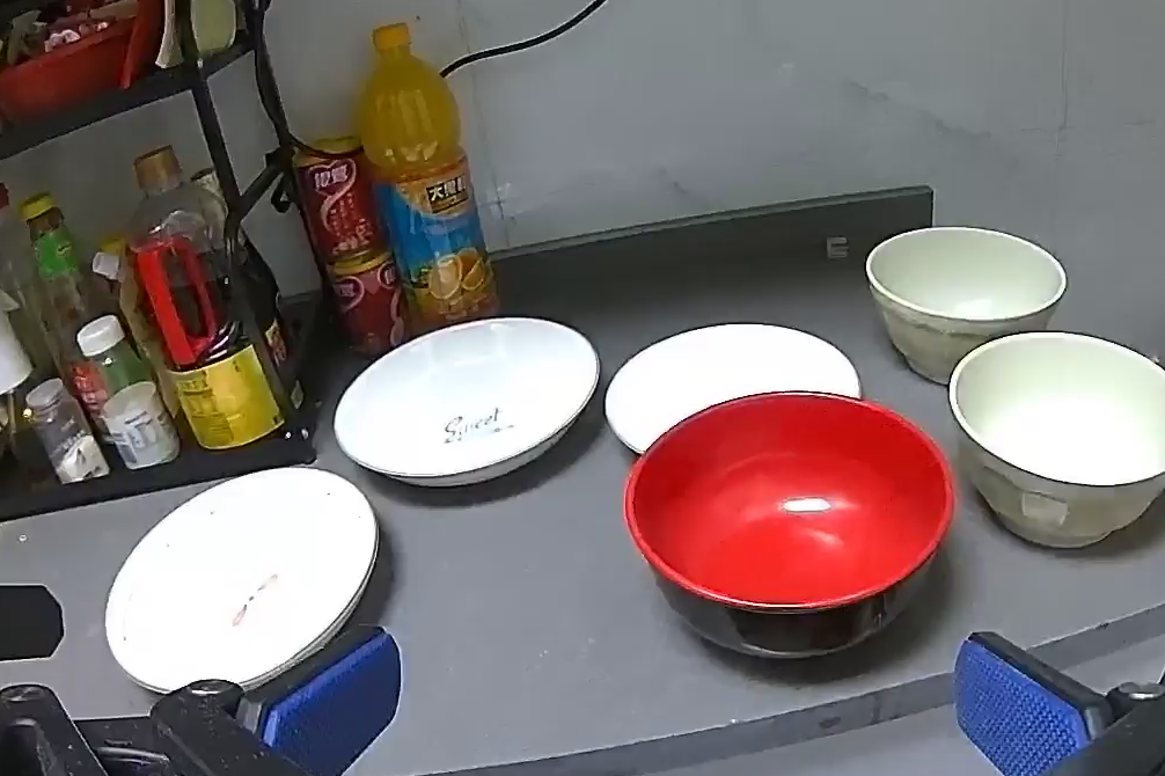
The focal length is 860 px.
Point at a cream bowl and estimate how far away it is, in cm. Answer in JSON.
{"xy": [1078, 429], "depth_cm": 51.3}
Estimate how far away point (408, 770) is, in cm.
39.7
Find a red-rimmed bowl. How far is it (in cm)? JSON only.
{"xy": [789, 522], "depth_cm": 48.8}
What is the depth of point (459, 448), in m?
0.615
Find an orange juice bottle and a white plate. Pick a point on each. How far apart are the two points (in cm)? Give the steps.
Orange juice bottle: at (409, 109), depth ≈ 61.4 cm
White plate: at (467, 402), depth ≈ 65.7 cm
Offset in the image plane ≈ 23.1 cm
Depth offset = 65.7 - 61.4 = 4.3 cm
Total distance = sqrt(offset in the image plane^2 + depth offset^2) = sqrt(23.1^2 + 4.3^2) = 23.5 cm
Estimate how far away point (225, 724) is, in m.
0.077
